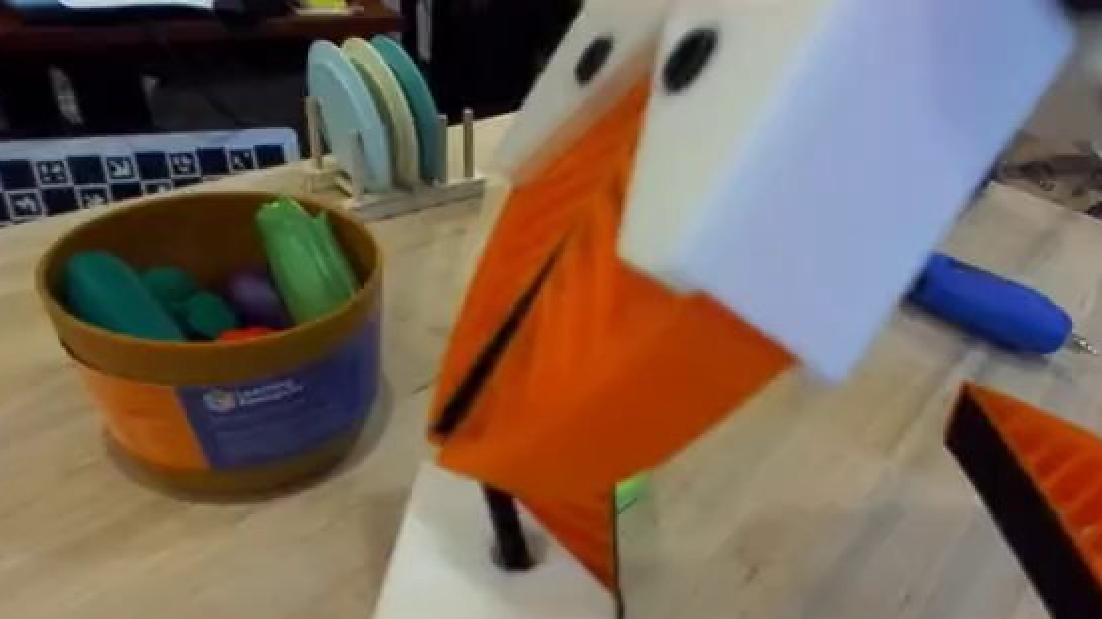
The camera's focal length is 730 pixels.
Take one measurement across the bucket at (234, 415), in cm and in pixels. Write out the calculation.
True span: about 15.5 cm
Edge pixels: (209, 193), (209, 495)
Apparent span = 495 - 193 = 302 px
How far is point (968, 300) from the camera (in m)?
0.55
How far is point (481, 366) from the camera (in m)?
0.15
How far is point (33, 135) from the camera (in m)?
1.27
